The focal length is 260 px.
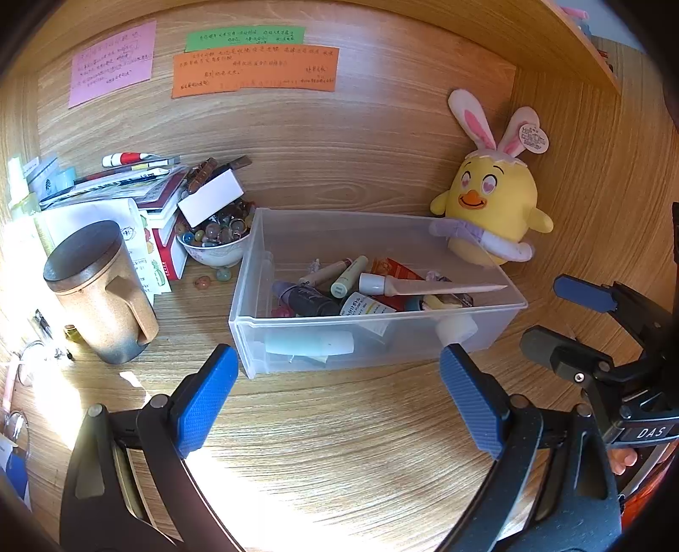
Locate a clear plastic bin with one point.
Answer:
(297, 361)

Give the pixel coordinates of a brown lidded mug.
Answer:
[98,293]

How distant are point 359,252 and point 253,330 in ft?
0.66

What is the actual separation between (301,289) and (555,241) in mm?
383

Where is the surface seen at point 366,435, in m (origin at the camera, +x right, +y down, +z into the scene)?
(0.021, 0.126, 0.176)

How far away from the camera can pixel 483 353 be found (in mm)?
246

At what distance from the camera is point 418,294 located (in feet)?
0.76

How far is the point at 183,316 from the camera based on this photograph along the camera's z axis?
244 mm

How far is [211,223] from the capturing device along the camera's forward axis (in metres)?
0.26

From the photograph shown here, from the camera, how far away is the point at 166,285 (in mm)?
260

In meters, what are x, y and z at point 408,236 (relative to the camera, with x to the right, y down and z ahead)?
(0.088, -0.049, 0.326)

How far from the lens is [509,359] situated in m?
0.24

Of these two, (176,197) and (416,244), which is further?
(416,244)

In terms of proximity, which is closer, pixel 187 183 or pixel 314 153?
pixel 187 183

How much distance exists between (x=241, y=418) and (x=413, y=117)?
422mm

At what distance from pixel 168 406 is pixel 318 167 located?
0.34m

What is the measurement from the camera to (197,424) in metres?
0.07

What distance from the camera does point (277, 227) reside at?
29.2 cm
